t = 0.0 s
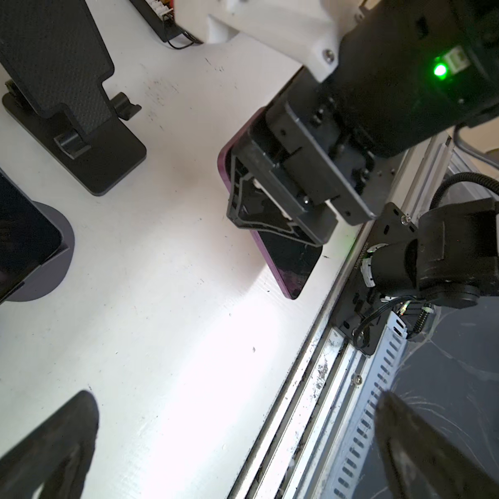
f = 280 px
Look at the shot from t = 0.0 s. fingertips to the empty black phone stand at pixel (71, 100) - 23 centimeters
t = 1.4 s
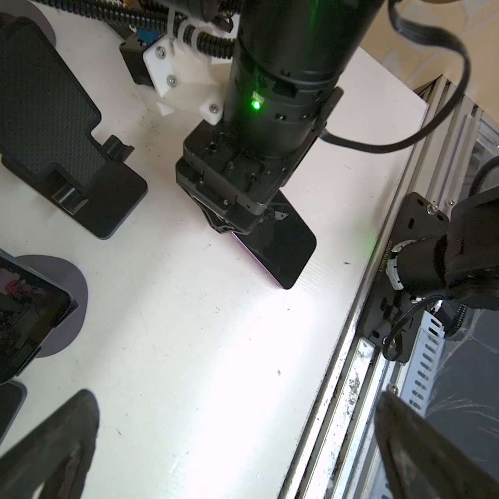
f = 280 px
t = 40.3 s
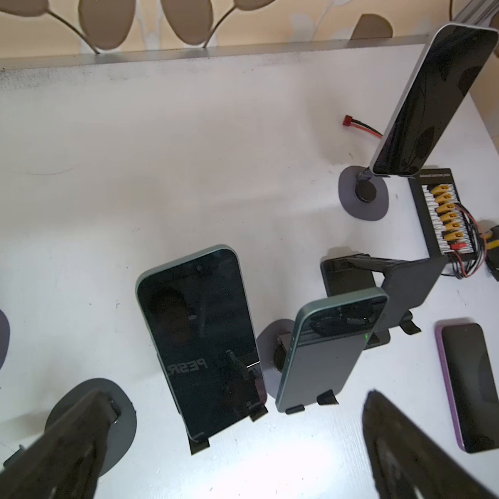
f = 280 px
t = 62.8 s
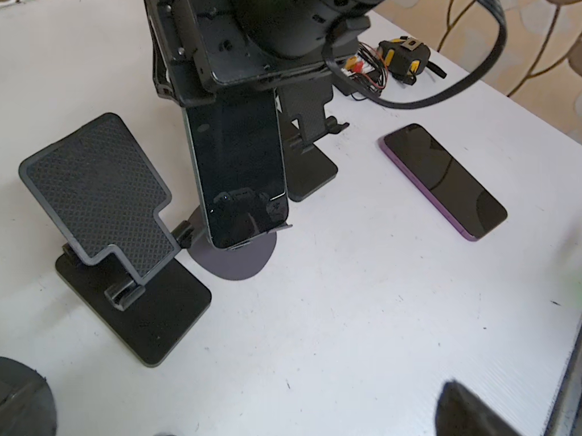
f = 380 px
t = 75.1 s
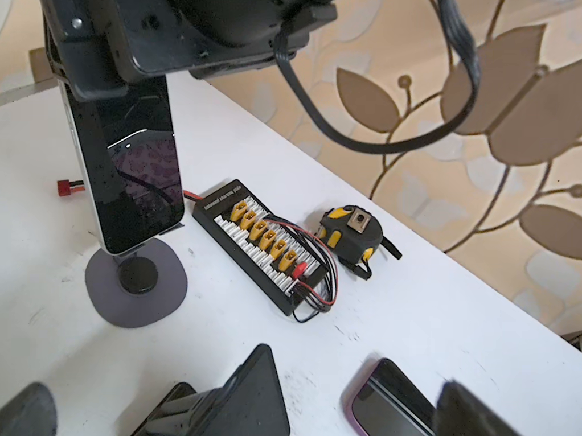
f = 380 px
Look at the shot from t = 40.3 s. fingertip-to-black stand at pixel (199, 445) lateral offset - Left 3 centimeters
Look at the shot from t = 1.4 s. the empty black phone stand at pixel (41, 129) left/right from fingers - Left 13 centimeters
